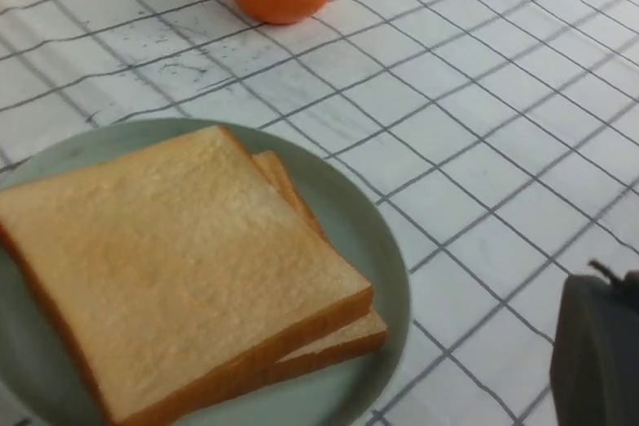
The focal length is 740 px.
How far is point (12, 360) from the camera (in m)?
0.276
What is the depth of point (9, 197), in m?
0.290
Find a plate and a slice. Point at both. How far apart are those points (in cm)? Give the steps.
Plate: at (328, 398), depth ≈ 30.3 cm
Slice: at (186, 277), depth ≈ 28.2 cm
Difference across the image ≈ 7.6 cm
Depth difference = 30.3 - 28.2 = 2.1 cm
Distance = √(difference across the image² + depth difference²) = √(7.6² + 2.1²) = 7.9 cm
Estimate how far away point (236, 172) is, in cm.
33.4
